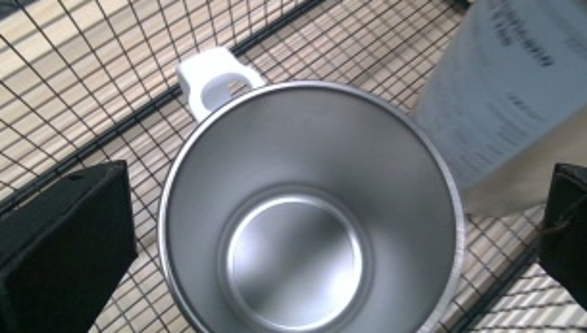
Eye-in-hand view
the canister at x=543, y=47 depth (from camera) (inches):
4.7
the spot at pixel x=534, y=164 distance from the canister at x=543, y=47 (inches):
2.2
farther from lens, the spot at pixel x=283, y=52 or the spot at pixel x=534, y=164:
spot at pixel x=283, y=52
z offset the spot at pixel x=322, y=77 from the spot at pixel x=520, y=245 (inches):
1.4
the spot at pixel x=58, y=174 distance from lens (inches):
9.2
estimated depth of the spot at pixel x=547, y=62 (inches):
4.7
the spot at pixel x=353, y=77 depth from viewpoint (inches):
10.4
est. distance the spot at pixel x=58, y=174 to the spot at pixel x=322, y=77 (inches):
6.4
